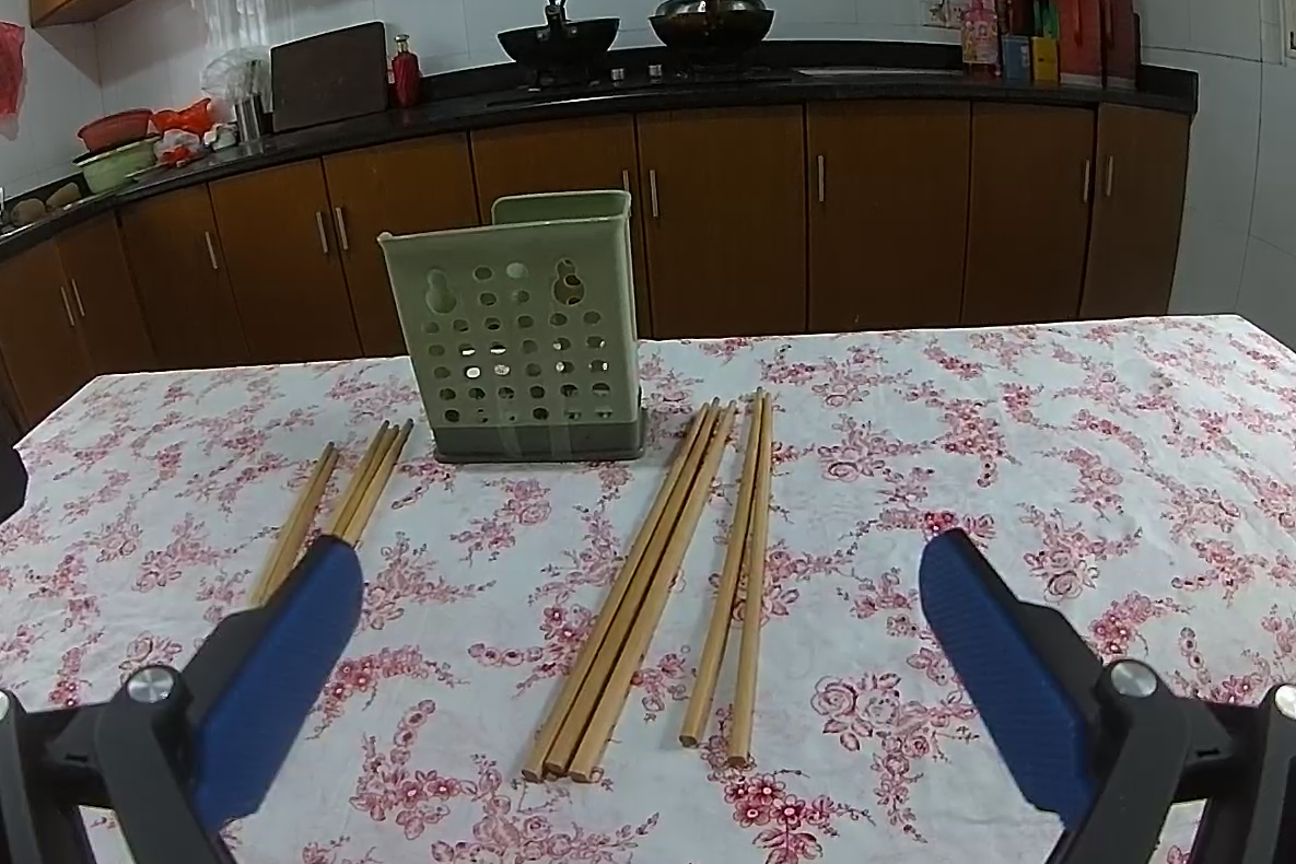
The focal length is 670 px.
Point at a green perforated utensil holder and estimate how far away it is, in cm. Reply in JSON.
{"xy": [516, 315], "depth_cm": 34.9}
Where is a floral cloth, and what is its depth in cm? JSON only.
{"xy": [1167, 482], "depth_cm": 30.0}
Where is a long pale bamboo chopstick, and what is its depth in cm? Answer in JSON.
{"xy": [595, 739], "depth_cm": 21.3}
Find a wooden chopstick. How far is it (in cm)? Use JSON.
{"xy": [723, 606], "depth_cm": 27.1}
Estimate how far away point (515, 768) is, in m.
0.20
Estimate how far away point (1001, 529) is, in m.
0.29
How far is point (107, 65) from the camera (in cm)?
180.2
